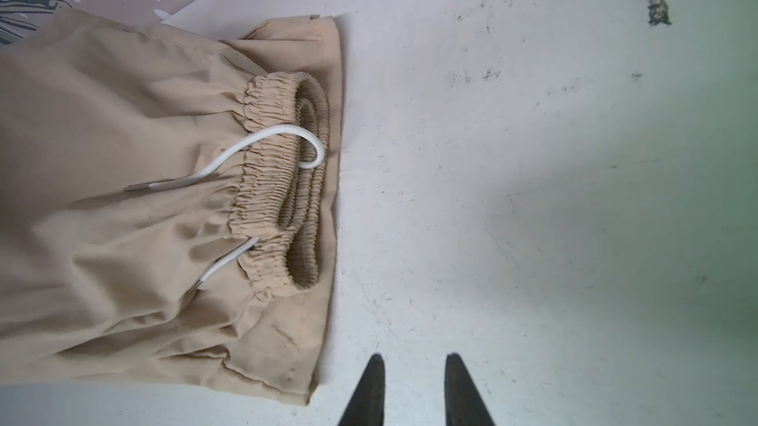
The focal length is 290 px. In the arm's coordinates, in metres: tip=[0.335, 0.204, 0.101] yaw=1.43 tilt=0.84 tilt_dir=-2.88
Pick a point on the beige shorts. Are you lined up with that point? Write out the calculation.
Beige shorts: at (135, 171)
Going straight down, the gripper lands at: (471, 333)
Offset right in the picture ≈ -0.242 m
Offset up in the picture ≈ 0.108 m
Picture right, in the arm's axes = (cos(yaw), sin(yaw)) = (cos(1.43), sin(1.43)) = (0.140, 0.990)
Picture up, in the arm's axes = (-sin(yaw), cos(yaw)) = (-0.990, 0.140)
Move = offset right * picture right + offset up * picture up = -0.242 * (0.140, 0.990) + 0.108 * (-0.990, 0.140) = (-0.141, -0.224) m
Target = tip + move = (0.335, 0.204) + (-0.141, -0.224) = (0.194, -0.020) m
Length of the move = sqrt((-0.141)^2 + (-0.224)^2) = 0.265 m
Lined up (within 0.02 m)? 0.265 >= 0.02, so no
